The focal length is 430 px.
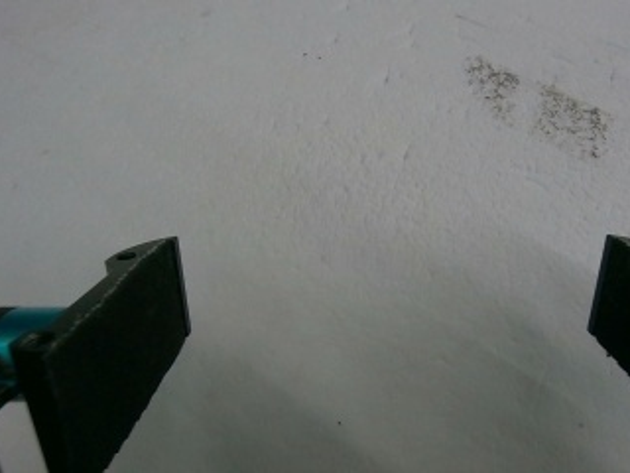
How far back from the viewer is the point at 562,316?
10.9cm

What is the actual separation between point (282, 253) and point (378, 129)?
53 millimetres

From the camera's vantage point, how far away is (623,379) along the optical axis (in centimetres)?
10.0

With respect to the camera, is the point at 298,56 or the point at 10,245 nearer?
the point at 10,245

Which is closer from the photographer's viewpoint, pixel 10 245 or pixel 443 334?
pixel 443 334

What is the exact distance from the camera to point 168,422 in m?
0.107

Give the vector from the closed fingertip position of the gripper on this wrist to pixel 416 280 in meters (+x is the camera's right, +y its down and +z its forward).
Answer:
(0.012, 0.006, 0.005)

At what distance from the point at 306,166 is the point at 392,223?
0.034 metres

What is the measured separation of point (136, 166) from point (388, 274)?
0.088 meters

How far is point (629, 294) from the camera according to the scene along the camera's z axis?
7.6 cm

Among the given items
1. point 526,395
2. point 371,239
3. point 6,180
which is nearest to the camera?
point 526,395

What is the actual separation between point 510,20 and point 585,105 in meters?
0.046

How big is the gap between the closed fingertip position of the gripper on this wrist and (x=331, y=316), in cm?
1.9

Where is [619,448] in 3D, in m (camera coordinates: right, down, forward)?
(0.070, 0.049, 0.094)

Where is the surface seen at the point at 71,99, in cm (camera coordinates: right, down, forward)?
(-8.6, -4.9, 15.7)

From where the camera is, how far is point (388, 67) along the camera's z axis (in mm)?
153

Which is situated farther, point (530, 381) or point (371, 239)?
point (371, 239)

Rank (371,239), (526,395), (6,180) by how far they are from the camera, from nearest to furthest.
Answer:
(526,395) → (371,239) → (6,180)

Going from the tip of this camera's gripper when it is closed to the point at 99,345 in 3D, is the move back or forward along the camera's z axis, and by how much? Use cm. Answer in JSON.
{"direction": "back", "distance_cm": 4.6}

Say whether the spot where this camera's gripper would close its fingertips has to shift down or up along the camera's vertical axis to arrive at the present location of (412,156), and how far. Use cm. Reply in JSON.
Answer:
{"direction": "up", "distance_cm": 3.2}

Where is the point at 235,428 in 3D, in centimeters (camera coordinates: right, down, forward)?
(-1.9, 4.6, 10.5)

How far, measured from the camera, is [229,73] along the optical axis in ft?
0.516

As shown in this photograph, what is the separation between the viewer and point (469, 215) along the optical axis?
0.407 ft

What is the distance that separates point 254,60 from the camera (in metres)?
0.159

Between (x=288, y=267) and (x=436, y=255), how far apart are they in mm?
42

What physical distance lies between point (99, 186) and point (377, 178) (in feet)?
0.289

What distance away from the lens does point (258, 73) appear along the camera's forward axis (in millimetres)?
156
